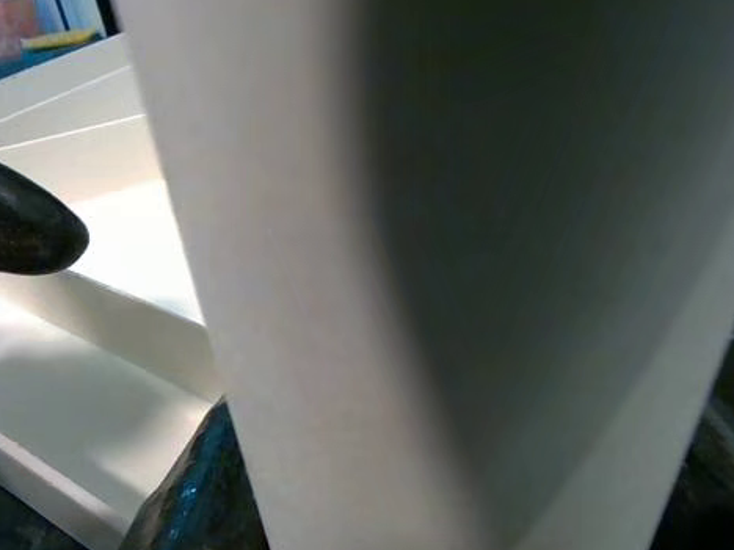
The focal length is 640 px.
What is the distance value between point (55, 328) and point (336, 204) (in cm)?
20.8

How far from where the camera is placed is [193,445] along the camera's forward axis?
0.227 ft

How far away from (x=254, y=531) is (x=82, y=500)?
108 mm

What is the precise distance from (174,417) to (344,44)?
166 mm

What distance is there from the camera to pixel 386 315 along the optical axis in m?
0.050

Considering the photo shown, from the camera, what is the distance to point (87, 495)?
150mm

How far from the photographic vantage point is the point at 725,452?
0.062 meters

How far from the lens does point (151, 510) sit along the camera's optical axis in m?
0.063

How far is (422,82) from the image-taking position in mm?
42

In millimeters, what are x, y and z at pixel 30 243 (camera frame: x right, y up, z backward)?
(-62, 6, -117)

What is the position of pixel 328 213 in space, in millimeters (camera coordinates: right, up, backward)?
(-3, 5, -48)

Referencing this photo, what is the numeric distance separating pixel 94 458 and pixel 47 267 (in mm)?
76

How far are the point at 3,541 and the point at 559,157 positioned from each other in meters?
0.168

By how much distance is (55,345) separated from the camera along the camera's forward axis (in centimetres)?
21.6

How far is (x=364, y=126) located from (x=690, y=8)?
0.90 inches

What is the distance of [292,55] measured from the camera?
44 mm

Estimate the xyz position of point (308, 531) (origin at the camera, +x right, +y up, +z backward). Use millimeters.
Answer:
(-5, -23, -56)

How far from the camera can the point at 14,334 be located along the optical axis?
221mm
